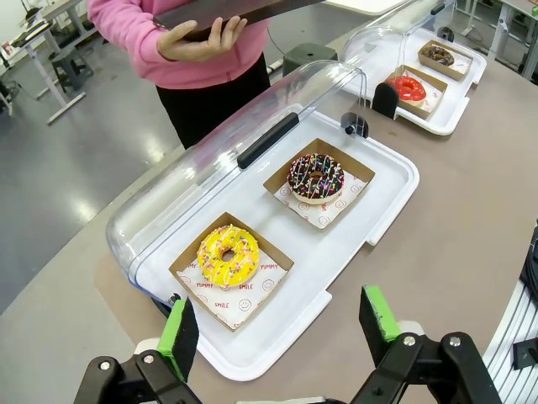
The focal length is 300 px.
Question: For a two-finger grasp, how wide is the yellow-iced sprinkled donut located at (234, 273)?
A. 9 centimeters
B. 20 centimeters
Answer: A

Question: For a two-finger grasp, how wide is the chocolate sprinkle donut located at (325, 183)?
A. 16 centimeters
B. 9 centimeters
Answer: B

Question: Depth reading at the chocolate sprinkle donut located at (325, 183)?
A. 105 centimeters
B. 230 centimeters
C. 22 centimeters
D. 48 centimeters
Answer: D

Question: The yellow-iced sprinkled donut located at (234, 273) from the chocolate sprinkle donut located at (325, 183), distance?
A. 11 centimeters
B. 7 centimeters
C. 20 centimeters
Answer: C

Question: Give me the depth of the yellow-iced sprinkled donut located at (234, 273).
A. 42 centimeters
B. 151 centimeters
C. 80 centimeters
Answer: A

